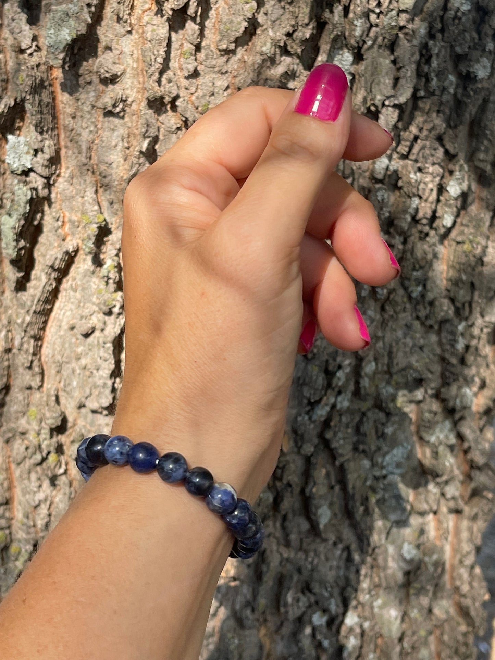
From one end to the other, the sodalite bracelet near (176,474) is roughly 6.6 centimetres.
